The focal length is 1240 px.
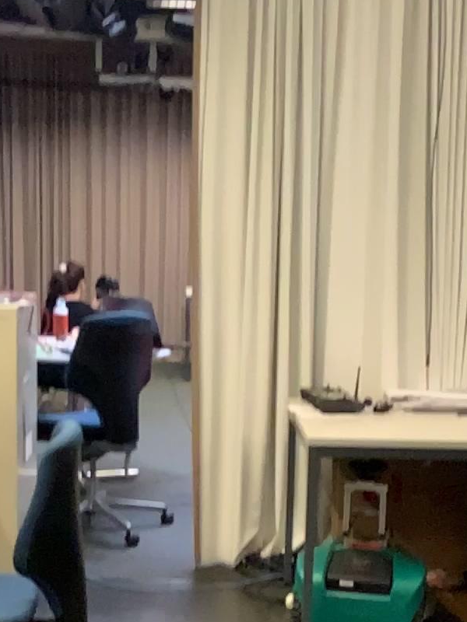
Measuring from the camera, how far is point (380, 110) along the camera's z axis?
481 cm

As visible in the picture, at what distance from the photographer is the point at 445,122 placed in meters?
4.81

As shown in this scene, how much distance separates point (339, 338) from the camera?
194 inches

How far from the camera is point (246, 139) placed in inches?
188

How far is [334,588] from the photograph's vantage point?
414 cm

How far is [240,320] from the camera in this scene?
4841 mm

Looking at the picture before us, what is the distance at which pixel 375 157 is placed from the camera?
483 centimetres
